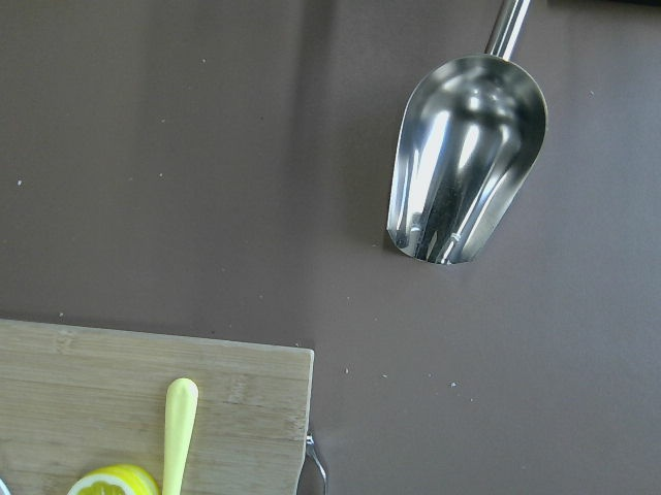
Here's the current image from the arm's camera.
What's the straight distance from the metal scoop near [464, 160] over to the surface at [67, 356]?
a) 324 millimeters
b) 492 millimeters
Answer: a) 324 millimeters
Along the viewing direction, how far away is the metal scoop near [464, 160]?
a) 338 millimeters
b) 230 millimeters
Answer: a) 338 millimeters
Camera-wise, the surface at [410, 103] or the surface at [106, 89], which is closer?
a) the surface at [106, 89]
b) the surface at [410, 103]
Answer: b) the surface at [410, 103]
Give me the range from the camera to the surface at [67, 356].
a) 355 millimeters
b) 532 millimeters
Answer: a) 355 millimeters
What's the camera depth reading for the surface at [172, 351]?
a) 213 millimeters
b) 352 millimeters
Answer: b) 352 millimeters
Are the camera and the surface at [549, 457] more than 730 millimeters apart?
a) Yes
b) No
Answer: b) No
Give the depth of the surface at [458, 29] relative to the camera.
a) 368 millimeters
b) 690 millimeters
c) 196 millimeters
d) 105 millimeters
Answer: a) 368 millimeters
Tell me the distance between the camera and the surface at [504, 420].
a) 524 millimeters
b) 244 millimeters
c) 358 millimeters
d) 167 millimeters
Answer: c) 358 millimeters
